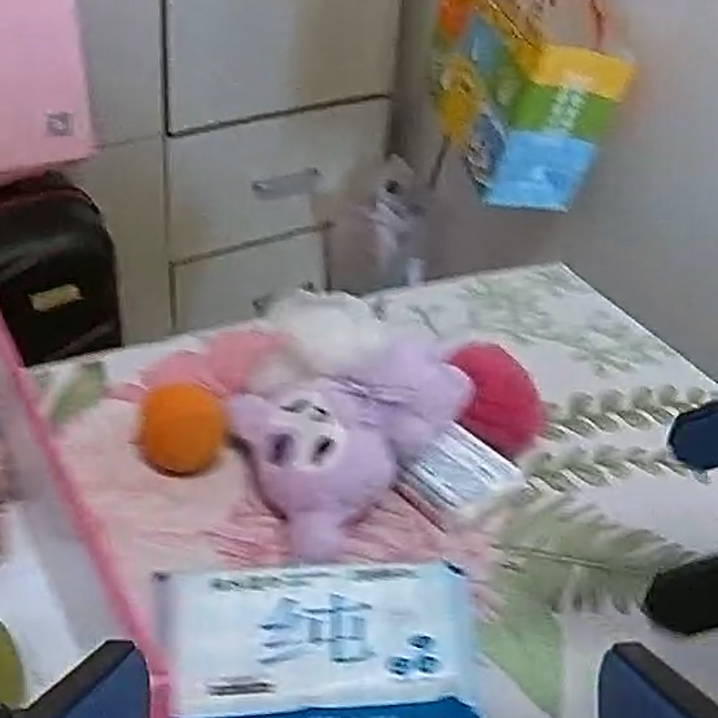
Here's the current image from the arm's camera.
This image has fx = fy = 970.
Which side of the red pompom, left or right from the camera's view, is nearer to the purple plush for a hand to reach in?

Left

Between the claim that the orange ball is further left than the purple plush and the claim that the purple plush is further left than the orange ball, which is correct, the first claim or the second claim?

The first claim

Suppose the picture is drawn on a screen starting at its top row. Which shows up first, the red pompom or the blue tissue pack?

The red pompom

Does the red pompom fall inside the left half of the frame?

No

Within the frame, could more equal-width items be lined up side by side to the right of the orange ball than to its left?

Yes

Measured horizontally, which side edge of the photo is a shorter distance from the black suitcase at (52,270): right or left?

Left

